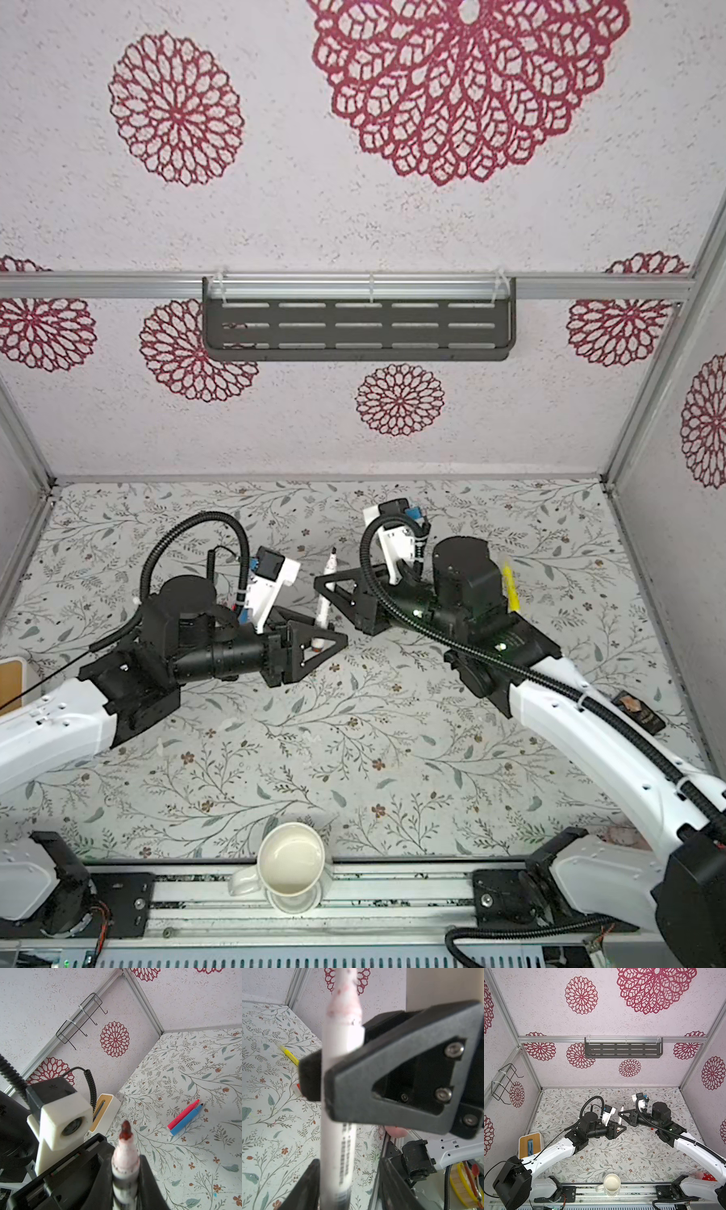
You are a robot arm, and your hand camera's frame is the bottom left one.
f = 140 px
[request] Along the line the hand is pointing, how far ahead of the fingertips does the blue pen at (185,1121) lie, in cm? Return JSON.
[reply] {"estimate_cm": 23.6}
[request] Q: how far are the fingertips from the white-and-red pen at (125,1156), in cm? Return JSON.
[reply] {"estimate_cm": 3.5}
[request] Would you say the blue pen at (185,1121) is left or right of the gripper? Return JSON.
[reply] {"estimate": "right"}
